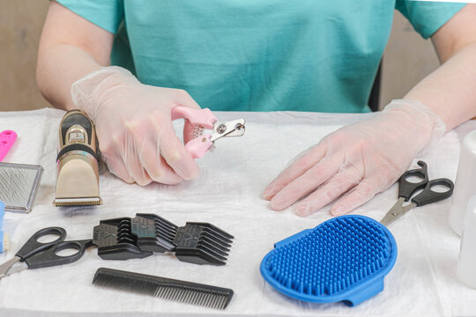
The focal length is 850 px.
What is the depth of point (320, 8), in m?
1.188
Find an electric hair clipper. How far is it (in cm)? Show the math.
Location: (77, 162)
Edge pixels: (77, 110), (78, 205)
Span in pixels = √((78 - 77)² + (205 - 110)²) = 95 px
Real span ≈ 10.4 cm
Distance = focal length × real span / span in pixels = 850 × 10.4 / 95 = 93.1 cm
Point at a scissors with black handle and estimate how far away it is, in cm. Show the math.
Location: (413, 188)
Edge pixels: (380, 221), (445, 178)
Span in pixels = √((445 - 380)² + (221 - 178)²) = 78 px
Real span ≈ 8.8 cm
Distance = focal length × real span / span in pixels = 850 × 8.8 / 78 = 95.9 cm
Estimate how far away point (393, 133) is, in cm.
102.1
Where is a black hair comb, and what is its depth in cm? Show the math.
Location: (165, 287)
Edge pixels: (94, 275), (230, 299)
Span in pixels = √((230 - 94)² + (299 - 275)²) = 138 px
Real span ≈ 13.3 cm
Distance = focal length × real span / span in pixels = 850 × 13.3 / 138 = 81.9 cm
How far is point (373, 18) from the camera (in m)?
1.233
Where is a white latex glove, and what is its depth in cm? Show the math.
Location: (356, 159)
Edge pixels: (271, 207), (439, 117)
Span in pixels = √((439 - 271)² + (207 - 117)²) = 191 px
Real span ≈ 22.1 cm
Distance = focal length × real span / span in pixels = 850 × 22.1 / 191 = 98.4 cm
